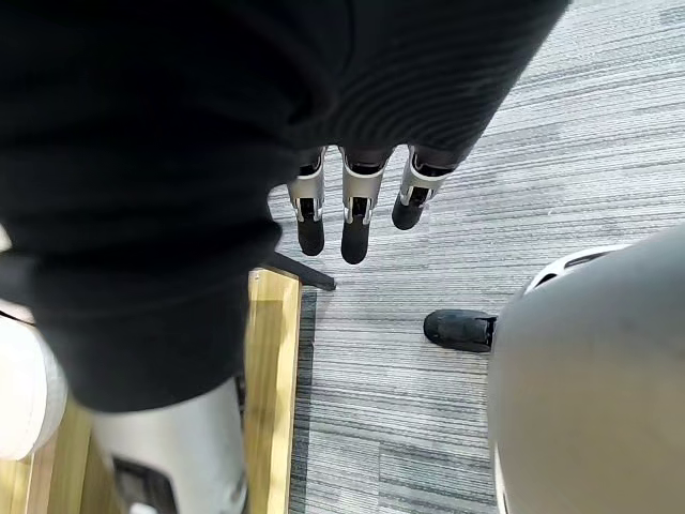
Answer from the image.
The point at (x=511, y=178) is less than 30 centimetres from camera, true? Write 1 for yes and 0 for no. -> 0
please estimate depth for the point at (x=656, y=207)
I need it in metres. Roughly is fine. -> 0.45 metres
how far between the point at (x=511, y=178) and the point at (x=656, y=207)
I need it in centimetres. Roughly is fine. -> 19 centimetres
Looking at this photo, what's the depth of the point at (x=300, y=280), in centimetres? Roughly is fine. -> 55 centimetres
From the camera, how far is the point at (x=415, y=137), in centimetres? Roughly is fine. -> 7 centimetres
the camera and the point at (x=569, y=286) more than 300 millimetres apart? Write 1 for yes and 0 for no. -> 0
